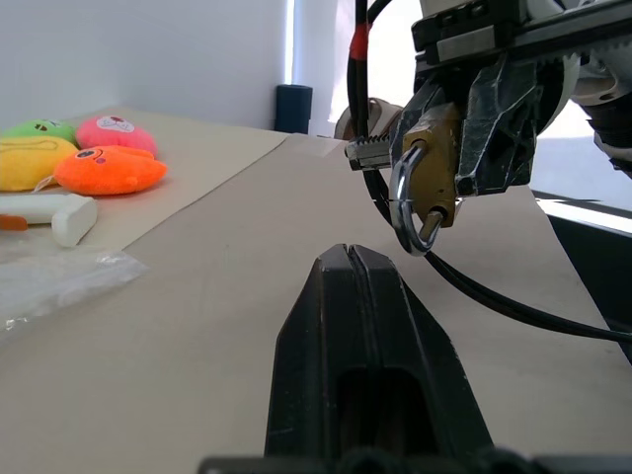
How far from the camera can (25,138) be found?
0.425 m

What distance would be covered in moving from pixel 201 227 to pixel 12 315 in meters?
0.170

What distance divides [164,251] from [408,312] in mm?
301

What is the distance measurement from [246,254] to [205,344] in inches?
4.41

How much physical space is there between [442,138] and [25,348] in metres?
0.255

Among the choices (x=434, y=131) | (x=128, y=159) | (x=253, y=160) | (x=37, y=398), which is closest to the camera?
(x=434, y=131)

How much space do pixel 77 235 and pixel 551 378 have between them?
0.368 m

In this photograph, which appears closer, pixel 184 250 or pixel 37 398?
pixel 37 398

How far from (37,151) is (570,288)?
0.535 metres

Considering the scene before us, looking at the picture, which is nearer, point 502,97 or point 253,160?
point 502,97

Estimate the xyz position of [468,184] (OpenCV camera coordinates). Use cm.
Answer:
(4.0, -1.4, 10.0)

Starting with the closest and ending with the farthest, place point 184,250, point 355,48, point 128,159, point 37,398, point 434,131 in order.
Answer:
1. point 434,131
2. point 355,48
3. point 37,398
4. point 184,250
5. point 128,159

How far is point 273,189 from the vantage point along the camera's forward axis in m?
0.476

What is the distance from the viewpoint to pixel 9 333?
226 mm

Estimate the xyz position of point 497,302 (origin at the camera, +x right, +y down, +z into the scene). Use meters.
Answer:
(0.099, 0.035, 0.211)

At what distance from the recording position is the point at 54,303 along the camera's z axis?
0.251 meters

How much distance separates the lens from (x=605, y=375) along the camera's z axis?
0.233 meters

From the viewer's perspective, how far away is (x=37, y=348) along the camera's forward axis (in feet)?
0.741

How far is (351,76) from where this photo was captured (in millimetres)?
160

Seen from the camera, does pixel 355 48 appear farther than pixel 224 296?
No

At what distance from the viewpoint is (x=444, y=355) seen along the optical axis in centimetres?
6.3

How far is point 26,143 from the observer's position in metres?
0.414

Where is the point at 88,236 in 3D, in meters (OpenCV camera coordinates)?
(-0.201, -0.003, 0.341)
